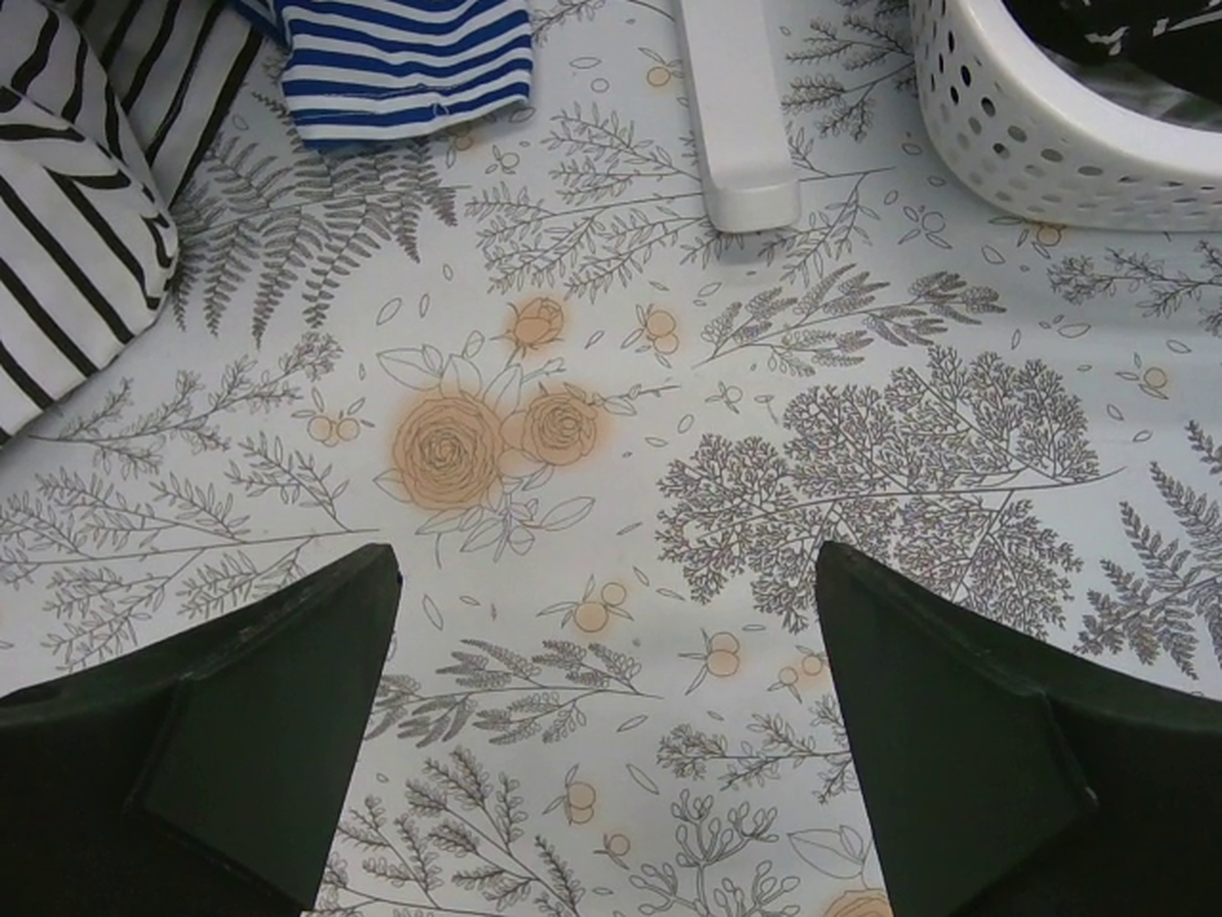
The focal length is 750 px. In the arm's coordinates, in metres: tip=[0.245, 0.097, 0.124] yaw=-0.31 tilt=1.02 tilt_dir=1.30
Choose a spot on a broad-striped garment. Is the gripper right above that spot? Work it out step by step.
Broad-striped garment: at (379, 67)
Spot straight below the gripper: (629, 570)
Offset right in the image: about -0.092 m
Offset up in the image: about 0.183 m
Image right, in the arm's axes = (cos(yaw), sin(yaw)) = (cos(-0.31), sin(-0.31)) = (0.952, -0.305)
Image up, in the arm's axes = (-sin(yaw), cos(yaw)) = (0.305, 0.952)
Move = offset right * image right + offset up * image up = -0.092 * (0.952, -0.305) + 0.183 * (0.305, 0.952) = (-0.032, 0.202) m
Target = tip + move = (0.245, 0.097) + (-0.032, 0.202) = (0.213, 0.299) m
Length of the move = sqrt((-0.032)^2 + 0.202^2) = 0.205 m
Lined up (within 0.02 m)? 0.205 >= 0.02, so no
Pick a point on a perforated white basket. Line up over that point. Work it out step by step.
Perforated white basket: at (1051, 151)
Spot straight below the gripper: (629, 570)
Offset right in the image: about 0.121 m
Offset up in the image: about 0.115 m
Image right, in the arm's axes = (cos(yaw), sin(yaw)) = (cos(-0.31), sin(-0.31)) = (0.952, -0.305)
Image up, in the arm's axes = (-sin(yaw), cos(yaw)) = (0.305, 0.952)
Move = offset right * image right + offset up * image up = 0.121 * (0.952, -0.305) + 0.115 * (0.305, 0.952) = (0.150, 0.073) m
Target = tip + move = (0.245, 0.097) + (0.150, 0.073) = (0.395, 0.170) m
Length of the move = sqrt(0.150^2 + 0.073^2) = 0.167 m
Lined up already (within 0.02 m)? 0.167 >= 0.02, so no
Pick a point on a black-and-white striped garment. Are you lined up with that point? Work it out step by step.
Black-and-white striped garment: at (86, 230)
Spot straight below the gripper: (629, 570)
Offset right in the image: about -0.191 m
Offset up in the image: about 0.117 m
Image right, in the arm's axes = (cos(yaw), sin(yaw)) = (cos(-0.31), sin(-0.31)) = (0.952, -0.305)
Image up, in the arm's axes = (-sin(yaw), cos(yaw)) = (0.305, 0.952)
Move = offset right * image right + offset up * image up = -0.191 * (0.952, -0.305) + 0.117 * (0.305, 0.952) = (-0.146, 0.170) m
Target = tip + move = (0.245, 0.097) + (-0.146, 0.170) = (0.099, 0.267) m
Length of the move = sqrt((-0.146)^2 + 0.170^2) = 0.224 m
Lined up (within 0.02 m)? 0.224 >= 0.02, so no
